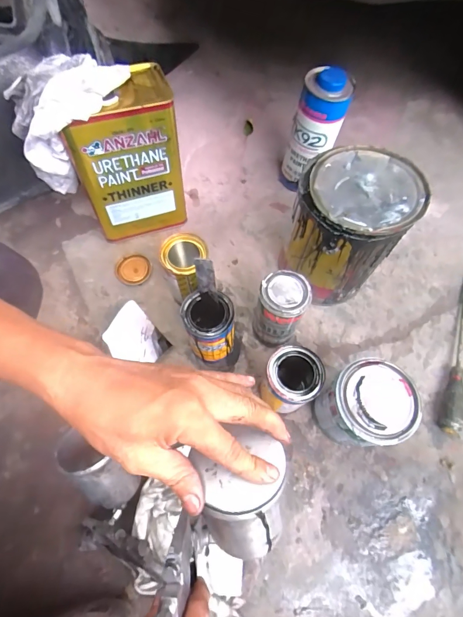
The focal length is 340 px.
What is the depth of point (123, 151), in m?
0.53
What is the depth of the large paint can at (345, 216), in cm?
53.4
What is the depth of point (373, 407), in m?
0.43
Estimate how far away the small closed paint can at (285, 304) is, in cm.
53.6
